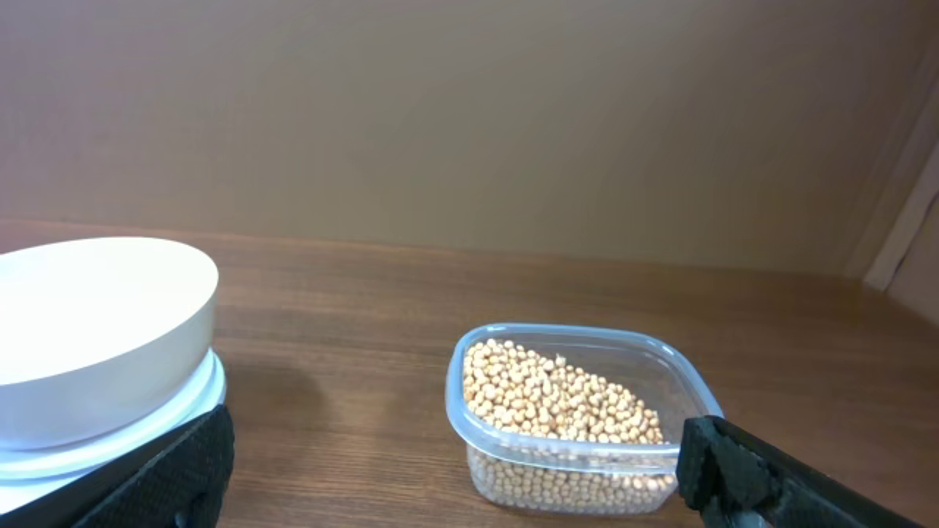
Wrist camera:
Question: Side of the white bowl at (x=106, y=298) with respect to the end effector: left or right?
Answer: Left

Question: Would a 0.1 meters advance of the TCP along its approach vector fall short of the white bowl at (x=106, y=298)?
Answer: Yes

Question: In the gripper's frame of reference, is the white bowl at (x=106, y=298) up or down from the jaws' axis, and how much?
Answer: Down by 0.098 meters

